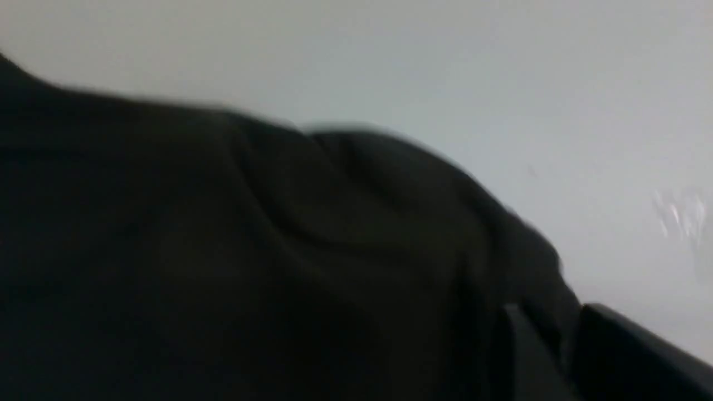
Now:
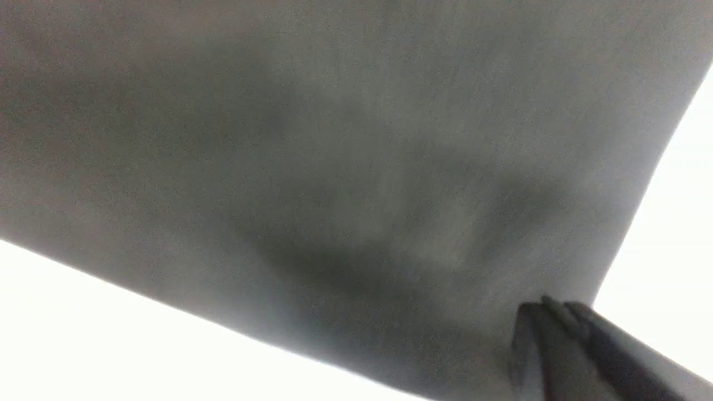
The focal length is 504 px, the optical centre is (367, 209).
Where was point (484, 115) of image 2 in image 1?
out of view
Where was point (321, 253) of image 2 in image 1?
out of view
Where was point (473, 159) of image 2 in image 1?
out of view
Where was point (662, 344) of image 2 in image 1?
out of view
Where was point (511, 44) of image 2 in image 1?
out of view
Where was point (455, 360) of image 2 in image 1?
out of view
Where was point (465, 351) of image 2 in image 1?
out of view
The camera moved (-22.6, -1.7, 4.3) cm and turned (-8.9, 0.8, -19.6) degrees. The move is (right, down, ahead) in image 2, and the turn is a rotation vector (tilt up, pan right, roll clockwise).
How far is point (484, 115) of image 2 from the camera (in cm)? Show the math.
Match in image 1: out of view, so can't triangulate
Estimated depth ≈ 17.7 cm
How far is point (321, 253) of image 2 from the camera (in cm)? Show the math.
Match in image 1: out of view, so can't triangulate
Estimated depth ≈ 19.0 cm
